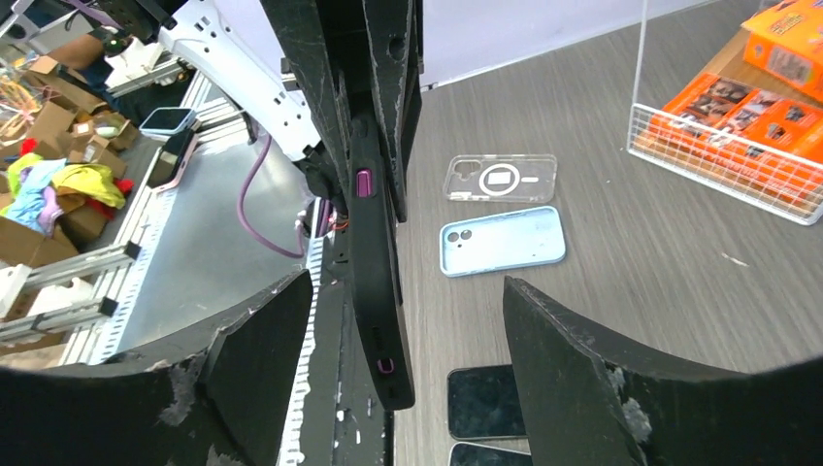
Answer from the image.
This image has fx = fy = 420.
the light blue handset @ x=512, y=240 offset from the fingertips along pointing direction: 0.25 metres
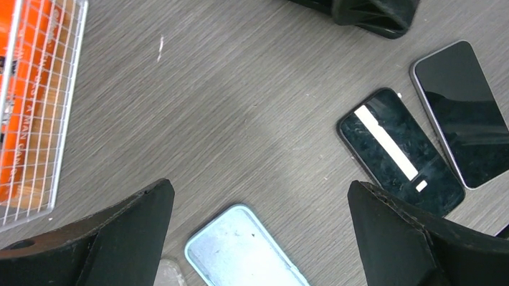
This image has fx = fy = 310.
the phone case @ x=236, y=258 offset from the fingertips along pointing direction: 0.03 metres
